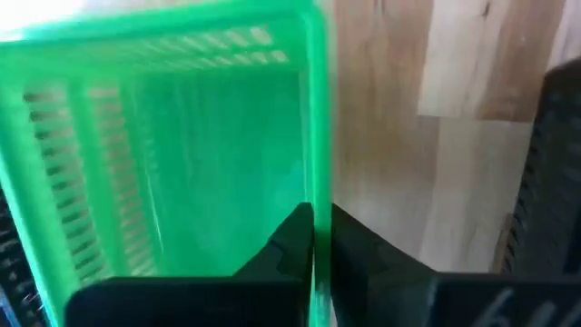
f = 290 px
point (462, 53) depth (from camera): 11.5cm
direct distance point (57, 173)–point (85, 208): 2.0cm
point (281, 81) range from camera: 12.9cm
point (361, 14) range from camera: 11.7cm
